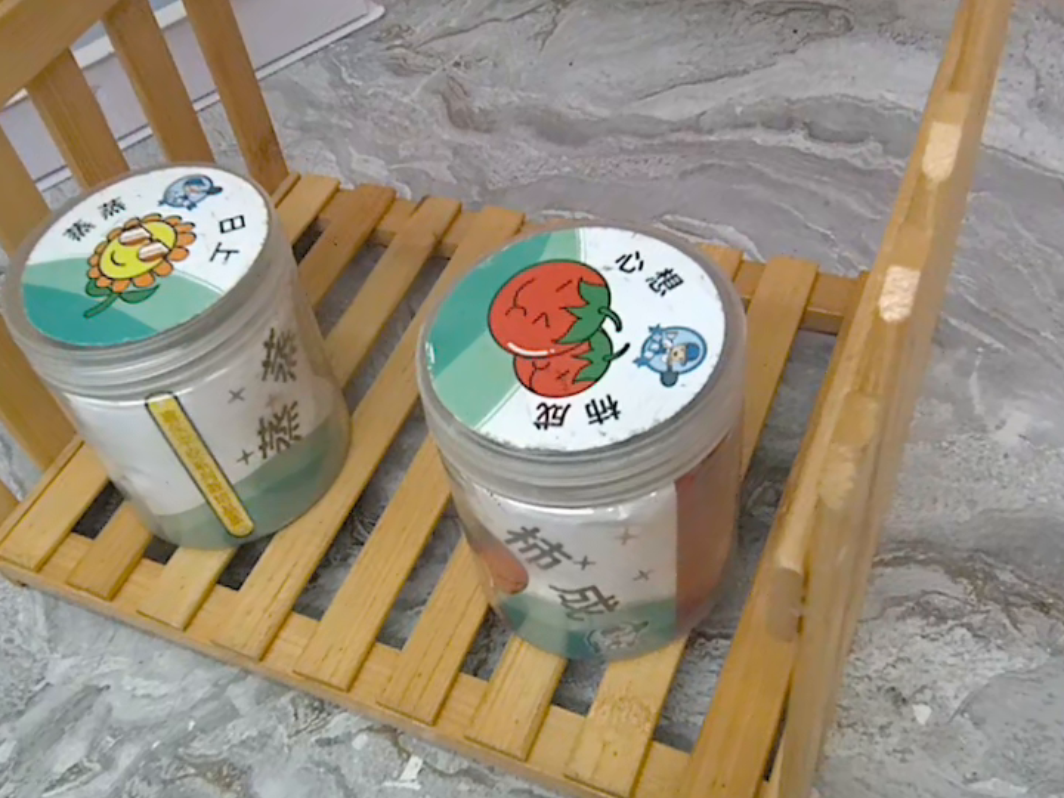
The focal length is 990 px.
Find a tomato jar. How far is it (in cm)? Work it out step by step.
Location: (585, 345)
Opposite edges: (435, 442), (738, 442)
Apparent size = 738 - 435 = 303 px
True size ≈ 7.4 cm
Distance from the camera = focal length × true size / apparent size = 990 × 7.4 / 303 = 24.2 cm
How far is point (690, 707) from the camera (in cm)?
30.5
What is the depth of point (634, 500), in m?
0.242
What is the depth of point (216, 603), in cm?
33.2
